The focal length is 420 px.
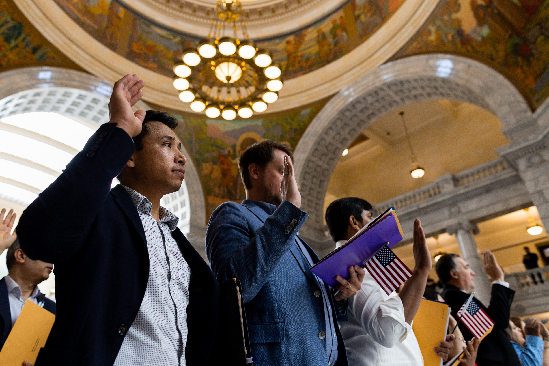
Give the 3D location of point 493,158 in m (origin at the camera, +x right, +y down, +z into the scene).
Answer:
(7.40, -0.81, 14.19)

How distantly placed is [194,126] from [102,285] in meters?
12.1

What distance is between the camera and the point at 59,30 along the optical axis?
10.5 m

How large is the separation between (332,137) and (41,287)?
14765mm

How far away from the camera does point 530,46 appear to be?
8.43 meters

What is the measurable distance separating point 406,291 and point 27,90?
10.3 m

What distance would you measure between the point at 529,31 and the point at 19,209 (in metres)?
19.0

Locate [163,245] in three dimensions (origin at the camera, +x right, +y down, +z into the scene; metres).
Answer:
(-0.40, 0.23, 1.52)

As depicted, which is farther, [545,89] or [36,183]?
[36,183]

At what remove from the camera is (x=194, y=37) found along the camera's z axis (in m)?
13.3

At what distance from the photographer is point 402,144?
16984mm

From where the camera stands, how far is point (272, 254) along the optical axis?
154 cm

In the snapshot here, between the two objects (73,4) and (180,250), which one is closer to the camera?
(180,250)

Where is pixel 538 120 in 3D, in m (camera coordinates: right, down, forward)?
(5.09, -1.20, 8.09)

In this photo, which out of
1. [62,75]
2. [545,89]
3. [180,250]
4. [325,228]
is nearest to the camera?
[180,250]

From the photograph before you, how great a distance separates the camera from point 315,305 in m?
1.74

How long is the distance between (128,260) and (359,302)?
131 centimetres

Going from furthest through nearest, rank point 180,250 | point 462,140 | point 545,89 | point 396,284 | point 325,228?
1. point 462,140
2. point 325,228
3. point 545,89
4. point 396,284
5. point 180,250

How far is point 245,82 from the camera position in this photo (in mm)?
10625

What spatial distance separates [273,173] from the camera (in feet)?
7.06

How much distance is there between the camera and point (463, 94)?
33.1 ft

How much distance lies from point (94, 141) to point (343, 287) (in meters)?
1.22

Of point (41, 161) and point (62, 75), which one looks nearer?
point (62, 75)
